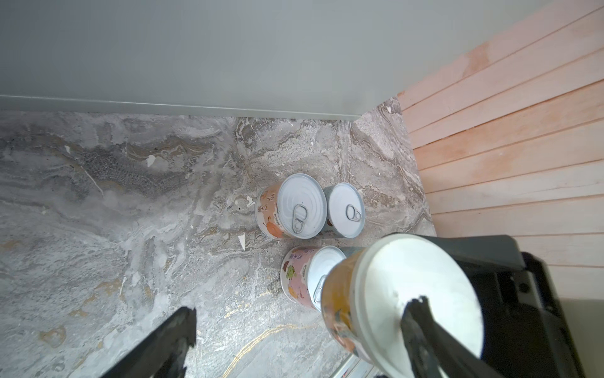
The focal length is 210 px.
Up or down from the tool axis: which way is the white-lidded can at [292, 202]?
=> Down.
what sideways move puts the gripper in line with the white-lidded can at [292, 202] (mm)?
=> Left by 1 mm.
